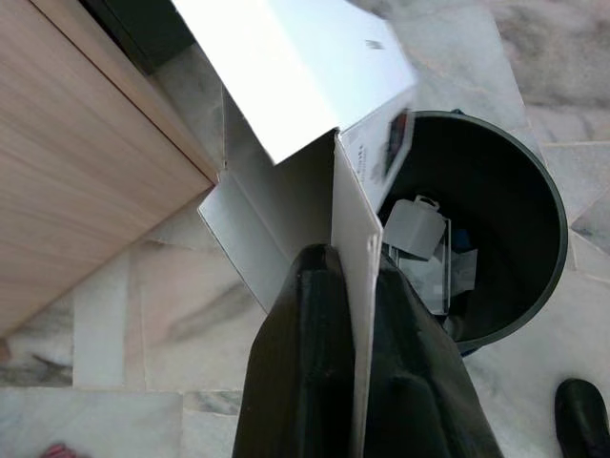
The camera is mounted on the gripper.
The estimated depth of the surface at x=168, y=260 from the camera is 81 centimetres.
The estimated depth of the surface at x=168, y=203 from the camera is 71 centimetres.
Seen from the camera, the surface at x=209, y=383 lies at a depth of 73 centimetres.
